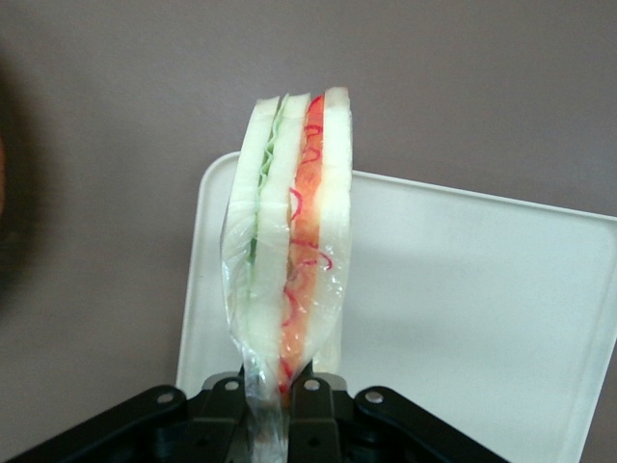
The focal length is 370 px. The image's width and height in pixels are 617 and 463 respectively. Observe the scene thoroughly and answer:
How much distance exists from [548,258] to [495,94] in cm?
14.9

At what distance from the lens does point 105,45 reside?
0.904 feet

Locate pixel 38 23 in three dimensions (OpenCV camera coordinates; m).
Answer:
(-0.197, -0.154, 0.270)

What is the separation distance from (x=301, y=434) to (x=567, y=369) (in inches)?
14.20

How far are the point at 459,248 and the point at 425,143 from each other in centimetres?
9.4

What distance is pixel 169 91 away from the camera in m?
0.284

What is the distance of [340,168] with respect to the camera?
0.164m

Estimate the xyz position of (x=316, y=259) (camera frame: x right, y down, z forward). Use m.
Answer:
(0.002, 0.009, 0.152)

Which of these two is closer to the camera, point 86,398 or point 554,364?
point 86,398

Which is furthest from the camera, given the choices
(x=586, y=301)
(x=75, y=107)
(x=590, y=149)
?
(x=586, y=301)

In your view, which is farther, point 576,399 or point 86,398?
point 576,399

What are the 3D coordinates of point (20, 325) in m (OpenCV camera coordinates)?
(-0.236, 0.072, 0.302)

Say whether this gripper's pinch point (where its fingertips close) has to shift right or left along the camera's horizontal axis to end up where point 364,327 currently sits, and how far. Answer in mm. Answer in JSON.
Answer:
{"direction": "right", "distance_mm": 59}

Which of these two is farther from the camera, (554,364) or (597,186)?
(554,364)

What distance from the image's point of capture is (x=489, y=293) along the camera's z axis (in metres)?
0.328

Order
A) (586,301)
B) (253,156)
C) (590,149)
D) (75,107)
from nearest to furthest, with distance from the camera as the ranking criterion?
(253,156) → (75,107) → (590,149) → (586,301)

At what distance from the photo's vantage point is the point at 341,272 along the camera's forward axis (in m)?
0.154

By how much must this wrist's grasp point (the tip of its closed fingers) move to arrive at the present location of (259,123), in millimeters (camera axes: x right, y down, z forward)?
(-13, -107, 19)

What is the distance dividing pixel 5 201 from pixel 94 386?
165mm

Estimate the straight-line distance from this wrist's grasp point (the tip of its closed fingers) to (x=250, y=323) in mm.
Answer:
29

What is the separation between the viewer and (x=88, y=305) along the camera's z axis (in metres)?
0.304

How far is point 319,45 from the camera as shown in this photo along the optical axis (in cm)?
28.7

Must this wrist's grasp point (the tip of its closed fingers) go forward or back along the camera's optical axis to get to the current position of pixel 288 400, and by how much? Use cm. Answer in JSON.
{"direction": "back", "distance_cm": 2.6}

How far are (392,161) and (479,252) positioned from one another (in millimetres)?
110

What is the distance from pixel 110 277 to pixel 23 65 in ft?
0.550

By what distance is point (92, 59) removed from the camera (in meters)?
0.276

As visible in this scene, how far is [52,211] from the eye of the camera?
0.289 meters
